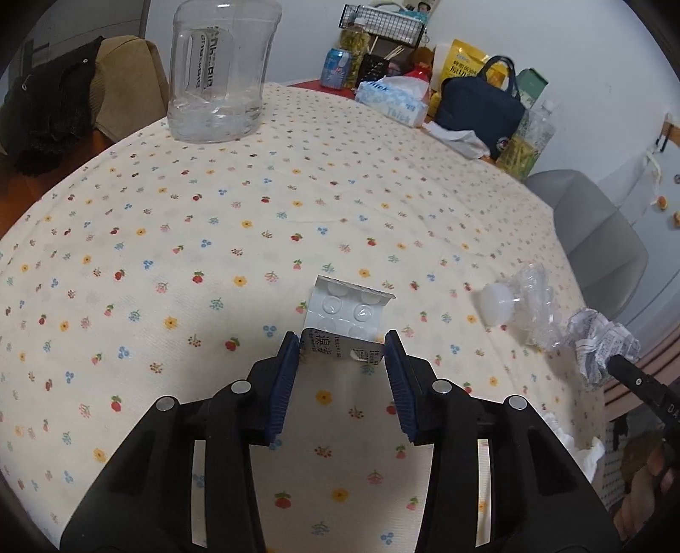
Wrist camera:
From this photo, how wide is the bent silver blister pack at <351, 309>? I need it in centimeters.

I'd say 3.6 cm.

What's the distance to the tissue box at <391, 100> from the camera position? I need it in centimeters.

I'd estimate 42.5 cm.

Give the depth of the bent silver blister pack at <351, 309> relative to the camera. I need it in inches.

Estimated at 5.1 in.

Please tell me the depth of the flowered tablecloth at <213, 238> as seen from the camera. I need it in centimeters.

It's about 15.9 cm away.

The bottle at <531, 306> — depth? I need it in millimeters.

The bottle at <531, 306> sits about 155 mm away.

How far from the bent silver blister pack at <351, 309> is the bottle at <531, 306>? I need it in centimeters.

My estimate is 14.0 cm.

